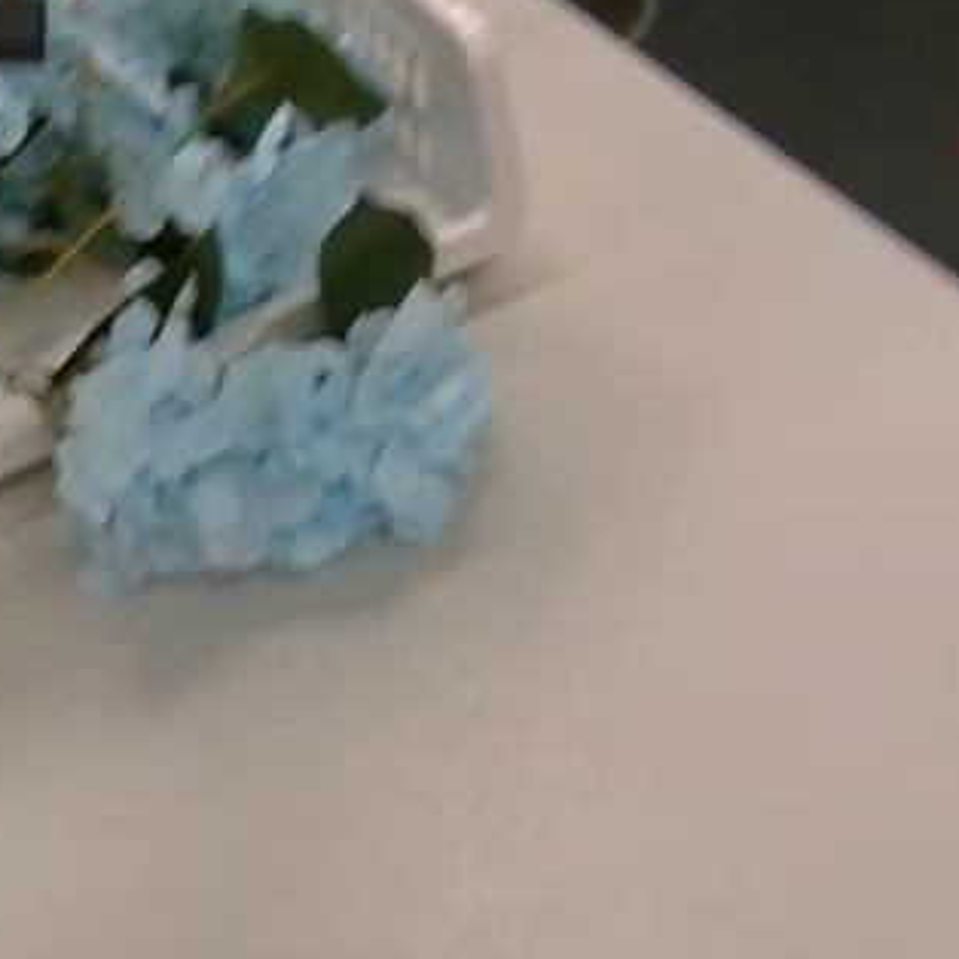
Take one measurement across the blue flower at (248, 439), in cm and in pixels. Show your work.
Physical size ≈ 18.2 cm
Edge pixels: (60, 448), (481, 430)
Apparent size = √((481 - 60)² + (448 - 430)²) = 421 px
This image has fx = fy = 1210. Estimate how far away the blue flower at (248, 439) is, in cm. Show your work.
Distance = focal length · physical size / apparent size = 1210 · 18.2 / 421 = 52.3 cm
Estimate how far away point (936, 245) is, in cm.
171.2
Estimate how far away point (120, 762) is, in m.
0.51
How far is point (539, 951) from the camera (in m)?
0.42
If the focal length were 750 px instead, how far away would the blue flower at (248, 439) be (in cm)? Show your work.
Distance = focal length · physical size / apparent size = 750 · 18.2 / 421 = 32.4 cm
